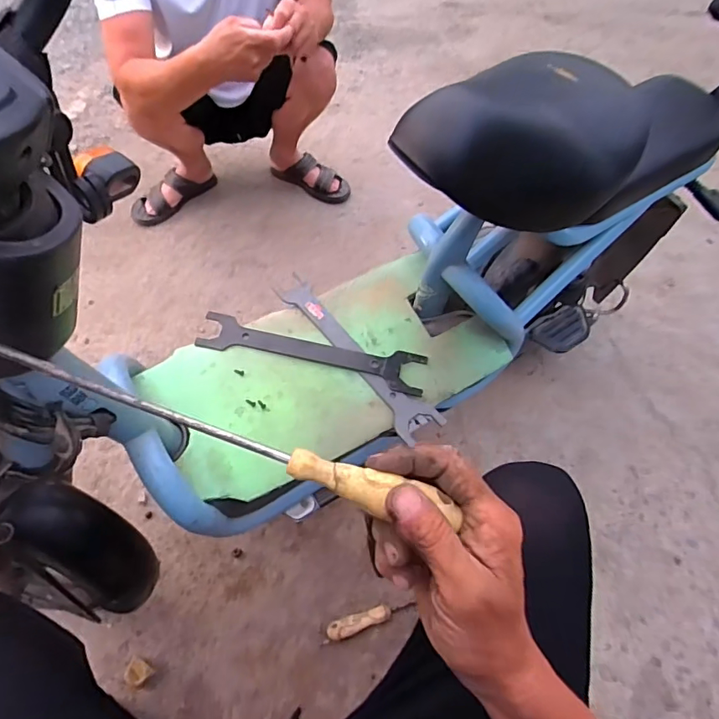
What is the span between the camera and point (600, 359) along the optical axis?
1155 millimetres

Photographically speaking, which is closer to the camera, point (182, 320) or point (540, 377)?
point (540, 377)

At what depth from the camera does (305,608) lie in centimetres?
85.2

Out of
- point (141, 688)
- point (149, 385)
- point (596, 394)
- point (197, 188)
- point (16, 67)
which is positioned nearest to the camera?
point (16, 67)

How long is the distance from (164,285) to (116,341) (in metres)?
0.191

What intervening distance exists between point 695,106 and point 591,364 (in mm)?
540

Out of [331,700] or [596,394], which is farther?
[596,394]

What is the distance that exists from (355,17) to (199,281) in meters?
1.589

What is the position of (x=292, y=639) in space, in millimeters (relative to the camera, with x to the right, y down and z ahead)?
(-110, 456, 811)

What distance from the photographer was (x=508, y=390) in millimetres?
1081

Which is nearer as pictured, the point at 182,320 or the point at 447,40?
the point at 182,320

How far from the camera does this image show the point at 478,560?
0.267m

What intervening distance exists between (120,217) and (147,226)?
83 mm

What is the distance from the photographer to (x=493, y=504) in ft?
0.918

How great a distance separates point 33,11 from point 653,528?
1.113m

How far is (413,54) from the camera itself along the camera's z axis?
199.8 centimetres

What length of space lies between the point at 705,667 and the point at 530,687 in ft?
2.641

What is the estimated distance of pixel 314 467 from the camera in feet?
0.923

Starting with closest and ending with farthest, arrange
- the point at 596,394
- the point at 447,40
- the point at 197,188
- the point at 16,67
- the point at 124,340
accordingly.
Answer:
the point at 16,67
the point at 596,394
the point at 124,340
the point at 197,188
the point at 447,40

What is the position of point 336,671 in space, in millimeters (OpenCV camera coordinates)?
(-37, 501, 800)

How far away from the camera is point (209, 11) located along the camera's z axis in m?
1.011

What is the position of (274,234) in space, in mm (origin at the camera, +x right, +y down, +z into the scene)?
(-238, -350, 1391)

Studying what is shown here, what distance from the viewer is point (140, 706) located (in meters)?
0.757
